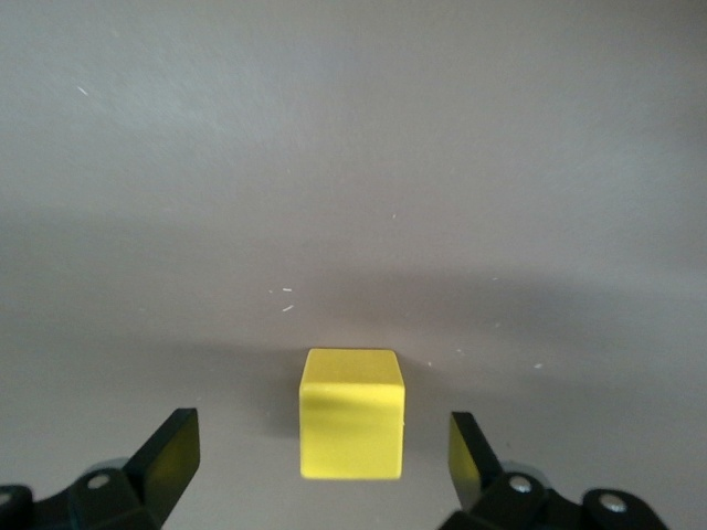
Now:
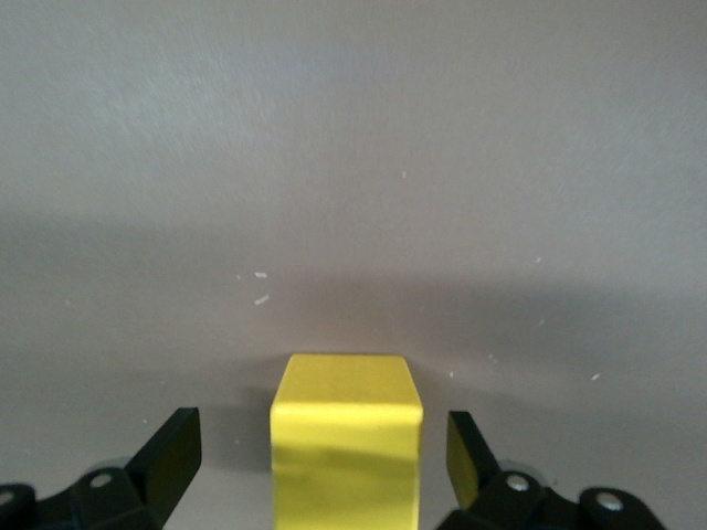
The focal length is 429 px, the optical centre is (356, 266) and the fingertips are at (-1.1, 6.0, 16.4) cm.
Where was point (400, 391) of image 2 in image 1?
[389, 375]
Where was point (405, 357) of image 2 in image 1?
[395, 350]
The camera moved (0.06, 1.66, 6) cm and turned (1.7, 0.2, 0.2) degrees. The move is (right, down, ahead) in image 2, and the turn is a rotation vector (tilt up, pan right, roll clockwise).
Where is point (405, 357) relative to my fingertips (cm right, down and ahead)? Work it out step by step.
Same point in image 1: (395, 350)
Lens distortion: small
With the camera's turn undone = (395, 350) rotated by (-1.7, -0.2, -0.2) degrees = (394, 363)
Shift in x = 394 - 405 = -11 px
Pixels from centre = 394 - 356 = 38 px
Depth = (focal length · move right - pixels from centre · move ahead) / shift = (429 · 0.06 - 38 · 6) / (-11) = (25.74 - 228) / (-11) = -202.26 / (-11) = 18.4 cm
Right of the camera = (x - centre x) · depth / focal length = (405 - 356) · 18.4 / 429 = 2.1 cm
Down from the camera = (y - centre y) · depth / focal length = (357 - 266) · 18.4 / 429 = 3.9 cm
Offset = (right, down, depth) - fingertips = (2.1, 3.9, 18.4) - (-1.1, 6.0, 16.4) = (3.2, -2.1, 2.0) cm
Would closing now pinch that exact spot? no
